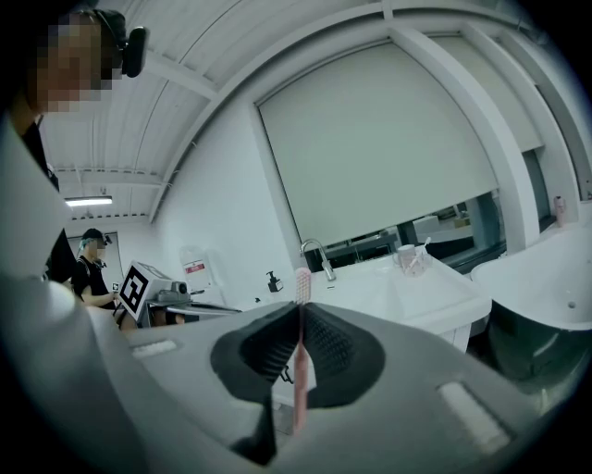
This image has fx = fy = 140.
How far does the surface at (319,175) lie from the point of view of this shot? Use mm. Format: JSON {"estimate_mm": 990}
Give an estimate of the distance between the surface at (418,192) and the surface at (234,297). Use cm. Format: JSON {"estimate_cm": 180.2}
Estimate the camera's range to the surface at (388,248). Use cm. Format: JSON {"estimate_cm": 131.8}
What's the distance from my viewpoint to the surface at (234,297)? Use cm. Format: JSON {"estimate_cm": 130.8}
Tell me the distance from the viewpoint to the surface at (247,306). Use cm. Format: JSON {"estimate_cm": 75.1}
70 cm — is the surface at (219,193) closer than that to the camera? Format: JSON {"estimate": false}
